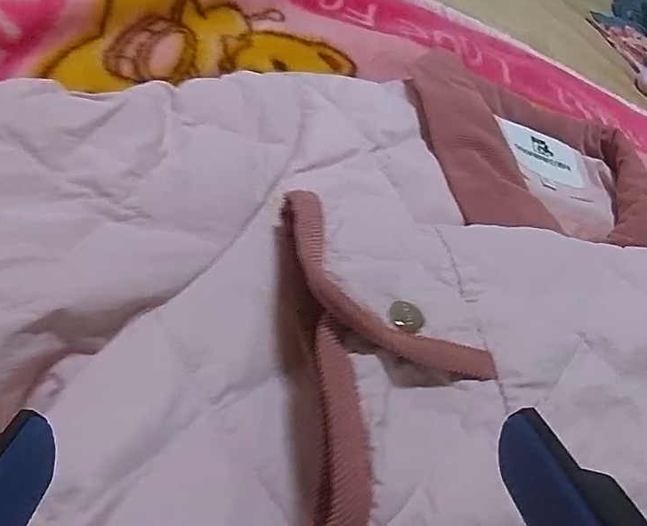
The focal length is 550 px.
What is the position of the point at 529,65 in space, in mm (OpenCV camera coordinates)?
(230, -215, 545)

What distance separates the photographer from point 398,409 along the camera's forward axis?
0.585 ft

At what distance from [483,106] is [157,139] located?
21.0cm

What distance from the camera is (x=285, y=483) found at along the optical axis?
0.585ft

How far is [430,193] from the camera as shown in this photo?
0.982 ft

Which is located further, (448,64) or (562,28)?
(562,28)

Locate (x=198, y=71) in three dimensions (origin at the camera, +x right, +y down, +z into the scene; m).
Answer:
(-0.082, -0.128, 0.343)

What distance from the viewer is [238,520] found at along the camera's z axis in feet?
0.54

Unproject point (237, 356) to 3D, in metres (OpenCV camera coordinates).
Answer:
(-0.032, 0.035, 0.200)

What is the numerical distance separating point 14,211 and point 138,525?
13.0cm

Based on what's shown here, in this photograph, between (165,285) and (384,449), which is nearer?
(384,449)

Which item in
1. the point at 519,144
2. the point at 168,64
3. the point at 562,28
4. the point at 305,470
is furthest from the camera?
the point at 562,28

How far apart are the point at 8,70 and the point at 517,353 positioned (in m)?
0.33

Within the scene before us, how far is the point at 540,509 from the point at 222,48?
35.9 centimetres

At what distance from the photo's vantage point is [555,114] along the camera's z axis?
0.43 m

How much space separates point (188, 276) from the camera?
8.28 inches

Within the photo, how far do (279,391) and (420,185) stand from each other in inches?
6.04

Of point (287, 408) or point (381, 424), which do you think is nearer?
point (381, 424)

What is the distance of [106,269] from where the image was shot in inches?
7.55

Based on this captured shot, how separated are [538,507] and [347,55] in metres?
0.39

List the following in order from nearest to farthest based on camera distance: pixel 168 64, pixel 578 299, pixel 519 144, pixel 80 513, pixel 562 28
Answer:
pixel 80 513 < pixel 578 299 < pixel 168 64 < pixel 519 144 < pixel 562 28

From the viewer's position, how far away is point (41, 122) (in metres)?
0.22

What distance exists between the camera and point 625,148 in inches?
16.12
